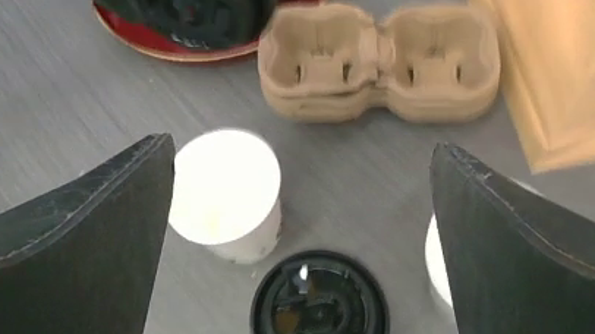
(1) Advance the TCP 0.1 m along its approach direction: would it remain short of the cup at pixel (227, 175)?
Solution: Yes
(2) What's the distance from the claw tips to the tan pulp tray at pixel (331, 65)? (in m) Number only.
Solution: 0.410
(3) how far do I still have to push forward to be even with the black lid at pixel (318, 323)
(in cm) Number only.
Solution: 3.1
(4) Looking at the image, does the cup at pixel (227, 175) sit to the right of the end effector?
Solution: No
